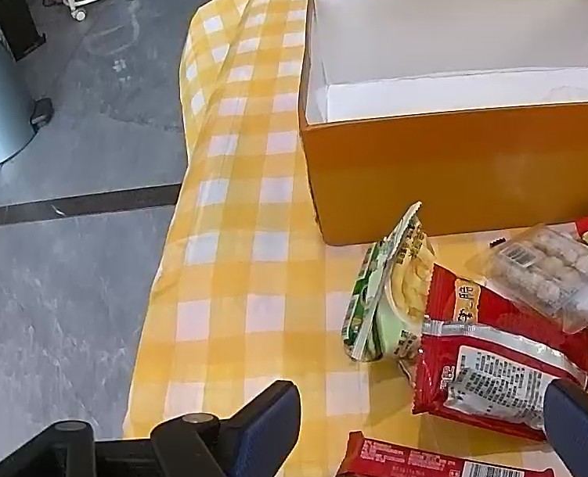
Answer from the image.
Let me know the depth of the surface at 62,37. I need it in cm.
The camera is 176.1 cm from the surface at 62,37.
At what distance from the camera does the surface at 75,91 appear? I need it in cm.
Roughly 149.4 cm.
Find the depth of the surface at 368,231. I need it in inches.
The depth is 16.8 in.
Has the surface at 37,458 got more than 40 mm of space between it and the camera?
yep
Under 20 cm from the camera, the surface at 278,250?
nope
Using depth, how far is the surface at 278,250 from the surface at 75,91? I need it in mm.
The distance is about 1272 mm.
